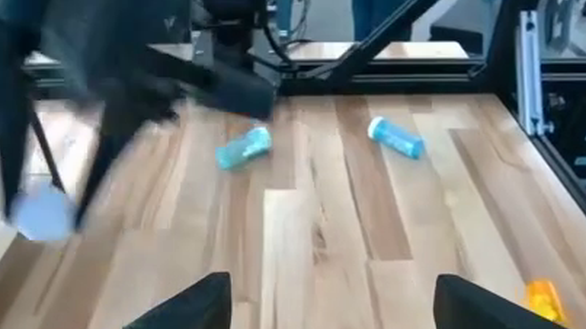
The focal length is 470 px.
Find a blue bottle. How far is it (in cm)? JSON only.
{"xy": [386, 133], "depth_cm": 54.1}
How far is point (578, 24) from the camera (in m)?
3.128
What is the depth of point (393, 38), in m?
0.592
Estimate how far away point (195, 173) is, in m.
0.507
